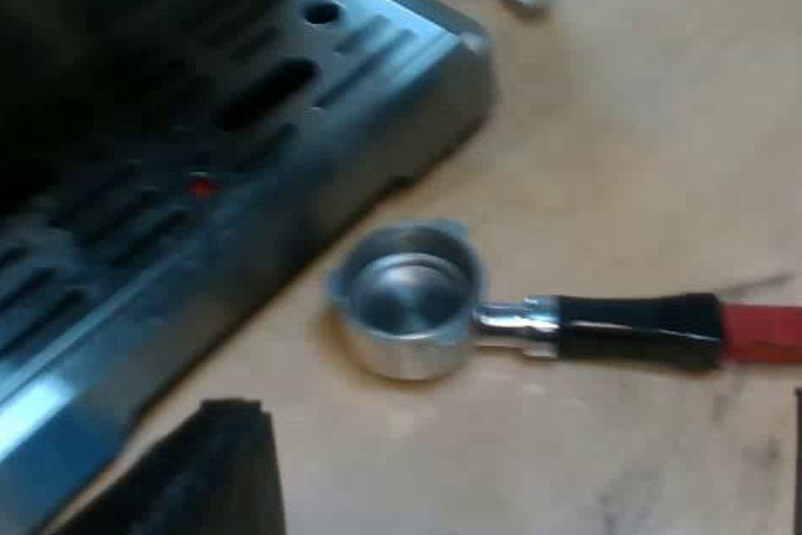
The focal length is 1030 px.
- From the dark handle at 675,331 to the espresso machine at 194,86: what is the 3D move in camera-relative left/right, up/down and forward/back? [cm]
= left by 20.2, up by 10.3 and forward by 1.9
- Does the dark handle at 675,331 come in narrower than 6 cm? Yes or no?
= Yes
